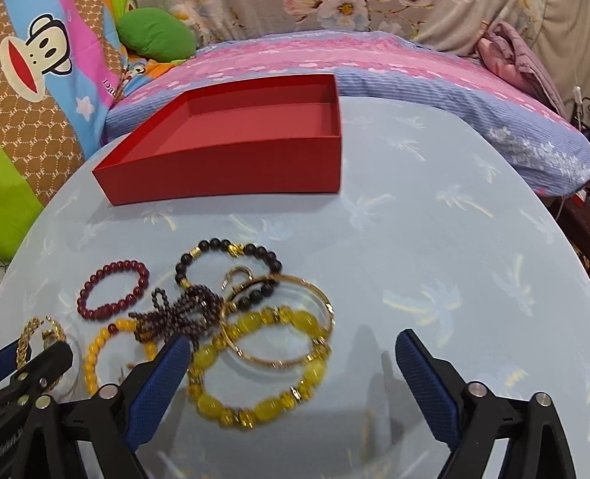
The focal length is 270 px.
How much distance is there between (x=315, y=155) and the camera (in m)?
0.194

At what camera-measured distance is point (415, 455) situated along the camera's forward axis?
0.280 feet

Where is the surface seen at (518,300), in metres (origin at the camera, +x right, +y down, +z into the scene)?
(0.153, 0.037, 0.132)

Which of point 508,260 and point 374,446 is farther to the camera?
point 508,260

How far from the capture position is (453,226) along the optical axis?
181mm

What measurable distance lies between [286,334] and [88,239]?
221 millimetres

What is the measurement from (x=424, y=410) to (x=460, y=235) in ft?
0.470

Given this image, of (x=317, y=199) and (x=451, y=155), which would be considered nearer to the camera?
(x=317, y=199)

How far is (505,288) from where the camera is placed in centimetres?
14.0

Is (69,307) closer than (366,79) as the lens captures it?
Yes

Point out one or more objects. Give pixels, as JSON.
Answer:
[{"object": "thin gold bangle", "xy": [288, 322]}, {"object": "yellow stone bracelet", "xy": [258, 369]}]

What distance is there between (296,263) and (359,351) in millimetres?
68

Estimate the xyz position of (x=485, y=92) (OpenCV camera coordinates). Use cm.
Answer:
(41.3, -33.4, 40.9)

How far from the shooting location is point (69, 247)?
20.8cm

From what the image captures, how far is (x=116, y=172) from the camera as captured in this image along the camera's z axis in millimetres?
203

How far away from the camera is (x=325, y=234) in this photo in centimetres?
18.4

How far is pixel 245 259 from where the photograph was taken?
0.576 ft

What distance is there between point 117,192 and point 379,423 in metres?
0.281
